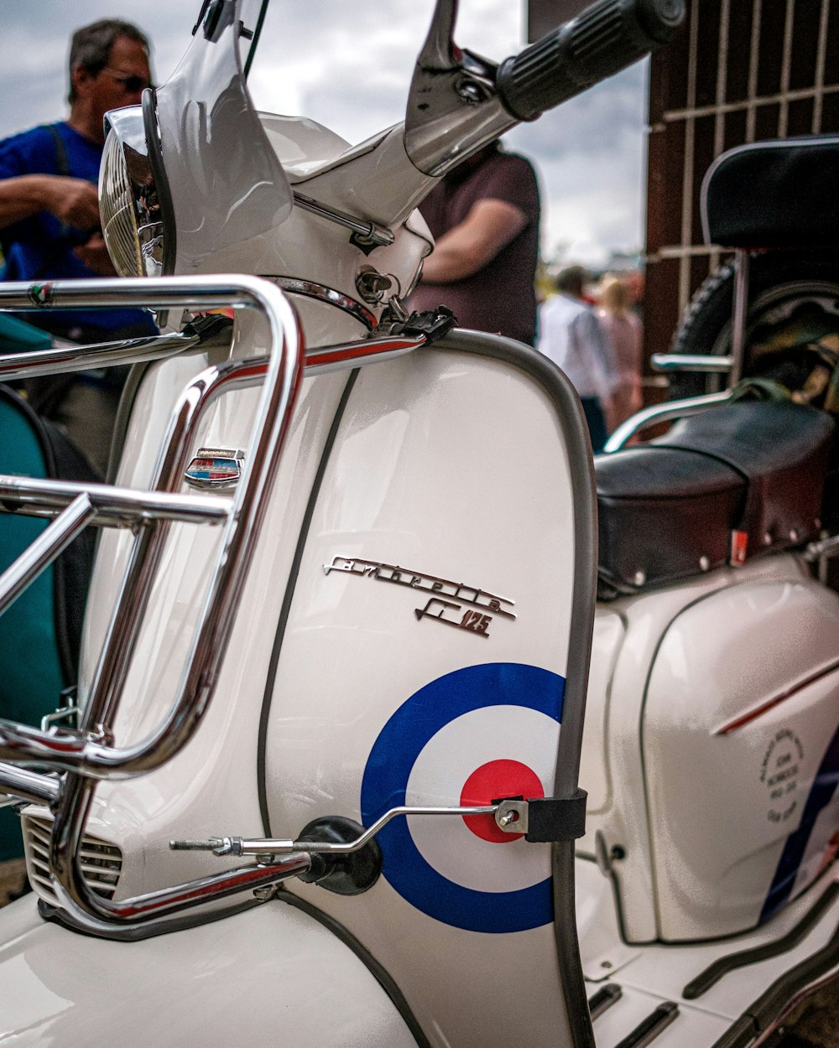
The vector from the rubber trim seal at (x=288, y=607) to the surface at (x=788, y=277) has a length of 38.9 inches.
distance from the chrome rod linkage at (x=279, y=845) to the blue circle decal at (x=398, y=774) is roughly 4.5 inches
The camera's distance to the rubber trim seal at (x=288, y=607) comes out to 45.0 inches.
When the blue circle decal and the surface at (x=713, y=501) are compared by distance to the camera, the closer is the blue circle decal.
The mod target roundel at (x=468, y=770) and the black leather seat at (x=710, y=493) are 19.9 inches apart.
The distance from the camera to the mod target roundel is 43.7 inches.
